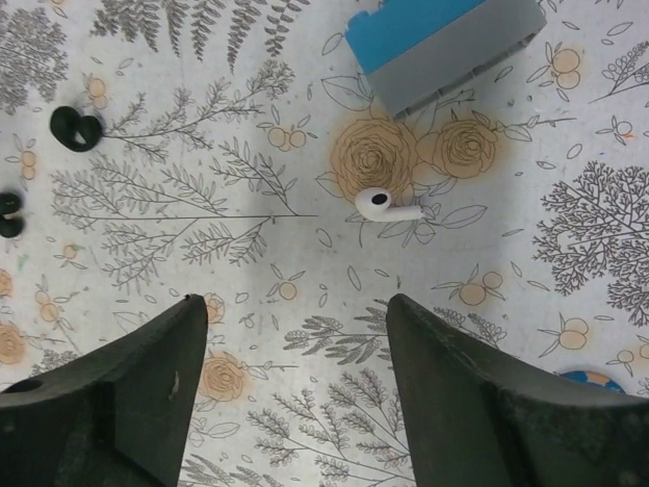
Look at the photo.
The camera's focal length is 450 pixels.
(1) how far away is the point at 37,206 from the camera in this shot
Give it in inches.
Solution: 9.9
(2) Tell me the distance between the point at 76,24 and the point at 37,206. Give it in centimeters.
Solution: 10.4
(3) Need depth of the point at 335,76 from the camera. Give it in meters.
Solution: 0.212
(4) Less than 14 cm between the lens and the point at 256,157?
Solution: no
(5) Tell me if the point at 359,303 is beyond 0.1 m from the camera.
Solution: yes
